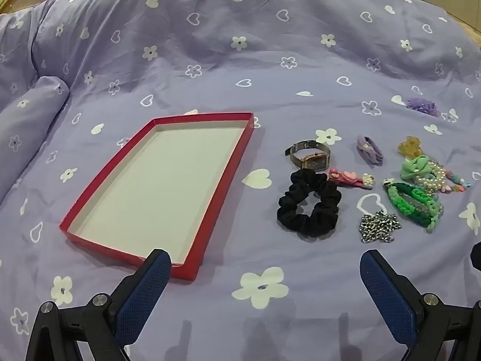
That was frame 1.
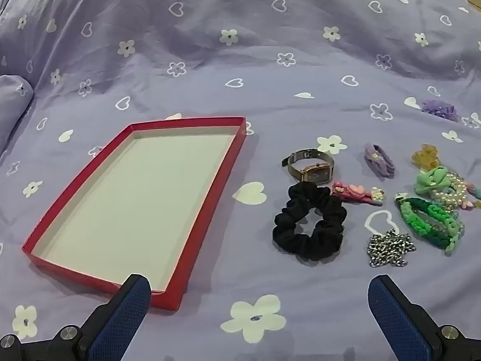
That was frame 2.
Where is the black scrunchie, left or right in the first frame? Right.
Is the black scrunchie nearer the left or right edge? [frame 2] Right.
